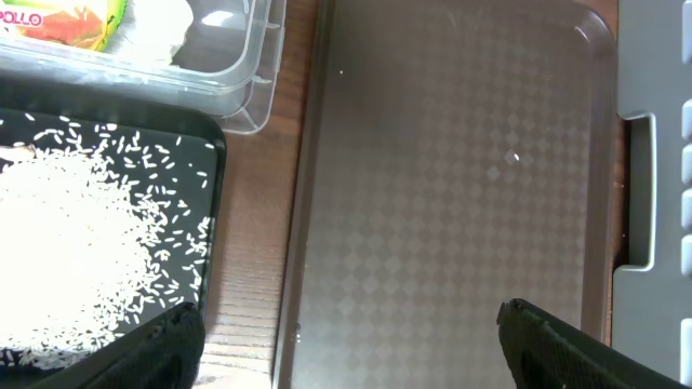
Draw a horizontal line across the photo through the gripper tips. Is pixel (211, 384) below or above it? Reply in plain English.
Pixel (211, 384) appears below the gripper tips in the photo.
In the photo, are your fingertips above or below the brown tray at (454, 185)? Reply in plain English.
The fingertips appear below the brown tray at (454, 185) in the photo.
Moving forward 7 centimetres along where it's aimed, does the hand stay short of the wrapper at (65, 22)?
yep
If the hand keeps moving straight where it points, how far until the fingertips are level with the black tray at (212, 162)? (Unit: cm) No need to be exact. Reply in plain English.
Measured along the approach axis, the fingertips are short of the black tray at (212, 162) by 17 centimetres.
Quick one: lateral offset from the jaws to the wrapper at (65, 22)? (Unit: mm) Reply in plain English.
Centering the tool tip on the wrapper at (65, 22) calls for a sideways translation of 177 millimetres to the left.
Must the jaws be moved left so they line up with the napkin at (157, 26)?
yep
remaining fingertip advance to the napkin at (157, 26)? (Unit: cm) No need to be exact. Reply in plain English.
Along where the gripper points, the separation between its tips and the napkin at (157, 26) is 19 centimetres.
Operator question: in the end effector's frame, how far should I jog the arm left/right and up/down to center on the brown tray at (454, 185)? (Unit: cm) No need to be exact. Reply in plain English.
The alignment correction needed for the brown tray at (454, 185) in the gripper's frame is 9 centimetres to the right and 6 centimetres down.
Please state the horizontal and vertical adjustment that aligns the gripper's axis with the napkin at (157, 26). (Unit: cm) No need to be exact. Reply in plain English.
To center the napkin at (157, 26) on the tool axis, the gripper moves 13 centimetres to the left and 7 centimetres up.
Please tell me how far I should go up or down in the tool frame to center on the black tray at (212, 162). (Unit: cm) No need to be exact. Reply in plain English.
For the arm to point straight at the black tray at (212, 162), its up/down shift in the end effector's frame is 2 centimetres down.
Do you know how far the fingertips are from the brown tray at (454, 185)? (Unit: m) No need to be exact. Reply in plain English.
From the end effector fingertips to the brown tray at (454, 185) it is 0.24 metres.
